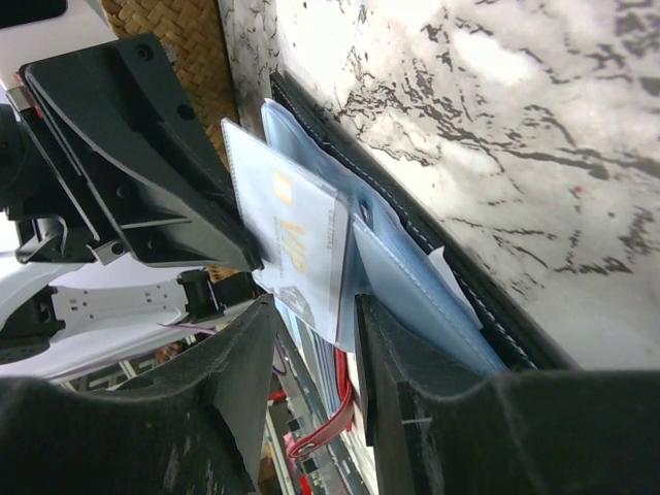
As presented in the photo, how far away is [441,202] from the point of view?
0.089 m

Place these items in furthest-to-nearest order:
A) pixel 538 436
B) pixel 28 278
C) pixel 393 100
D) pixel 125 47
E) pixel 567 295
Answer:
pixel 28 278 > pixel 125 47 > pixel 393 100 > pixel 567 295 > pixel 538 436

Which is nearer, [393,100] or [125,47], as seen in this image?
[393,100]

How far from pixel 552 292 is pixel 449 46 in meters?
0.046

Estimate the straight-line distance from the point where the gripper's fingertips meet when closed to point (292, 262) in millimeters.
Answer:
21

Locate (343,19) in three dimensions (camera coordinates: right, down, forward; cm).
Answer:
(0.3, -5.9, 10.2)

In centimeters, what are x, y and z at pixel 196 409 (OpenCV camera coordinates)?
(-2.3, 2.7, 6.7)

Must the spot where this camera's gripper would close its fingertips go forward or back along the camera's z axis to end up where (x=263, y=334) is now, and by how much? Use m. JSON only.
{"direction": "back", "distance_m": 0.023}

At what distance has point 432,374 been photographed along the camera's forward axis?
0.076 m

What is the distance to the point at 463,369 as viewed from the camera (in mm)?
79

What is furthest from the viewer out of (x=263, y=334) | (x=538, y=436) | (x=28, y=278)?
(x=28, y=278)

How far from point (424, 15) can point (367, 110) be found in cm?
3.5

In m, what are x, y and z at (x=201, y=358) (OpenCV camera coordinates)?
(-0.029, 0.024, 0.089)

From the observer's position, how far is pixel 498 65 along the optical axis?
0.061 metres

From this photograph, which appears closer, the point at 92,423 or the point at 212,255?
the point at 92,423

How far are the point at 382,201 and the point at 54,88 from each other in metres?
0.151

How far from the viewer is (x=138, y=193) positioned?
19.6cm

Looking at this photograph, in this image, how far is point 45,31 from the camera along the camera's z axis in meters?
0.181

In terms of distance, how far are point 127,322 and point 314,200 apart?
55.5cm

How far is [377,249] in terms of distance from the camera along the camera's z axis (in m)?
0.108

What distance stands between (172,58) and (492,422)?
0.234 metres

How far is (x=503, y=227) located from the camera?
72 millimetres

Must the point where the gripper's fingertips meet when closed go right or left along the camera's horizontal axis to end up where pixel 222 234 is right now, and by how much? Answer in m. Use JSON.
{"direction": "left", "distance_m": 0.040}

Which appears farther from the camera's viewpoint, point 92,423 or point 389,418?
point 389,418

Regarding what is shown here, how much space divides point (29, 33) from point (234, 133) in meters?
0.121

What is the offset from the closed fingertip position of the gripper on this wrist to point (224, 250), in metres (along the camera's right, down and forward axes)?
(-0.041, -0.020, 0.026)

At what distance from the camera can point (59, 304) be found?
507mm
